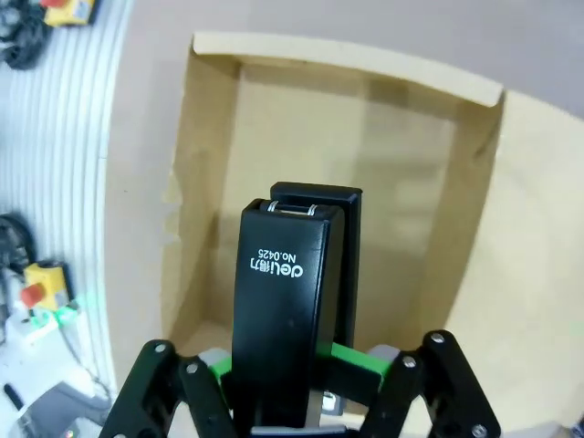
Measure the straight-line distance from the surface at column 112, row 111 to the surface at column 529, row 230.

359 mm

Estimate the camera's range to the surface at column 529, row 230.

158 mm

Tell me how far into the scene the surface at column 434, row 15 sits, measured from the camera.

211 mm

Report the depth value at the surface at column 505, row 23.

198 mm

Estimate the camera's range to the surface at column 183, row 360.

102 mm

